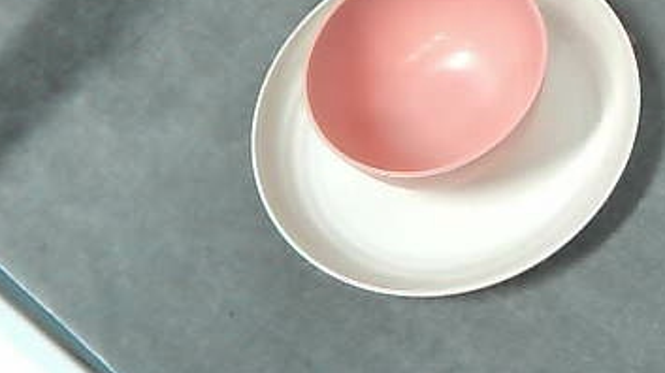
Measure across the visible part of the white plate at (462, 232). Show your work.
Actual size ≈ 20.5 cm
Opposite edges: (260, 195), (629, 47)
Size in the image = sqrt((629 - 260)^2 + (195 - 47)^2) = 398 px
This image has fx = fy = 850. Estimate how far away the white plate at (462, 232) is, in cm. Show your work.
Depth = focal length * actual size / size in the image = 850 * 20.5 / 398 = 43.8 cm
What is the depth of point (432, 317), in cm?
41.8
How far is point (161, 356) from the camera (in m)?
0.448
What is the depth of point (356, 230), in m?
0.442
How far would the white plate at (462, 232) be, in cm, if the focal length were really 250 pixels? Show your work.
Depth = focal length * actual size / size in the image = 250 * 20.5 / 398 = 12.9 cm
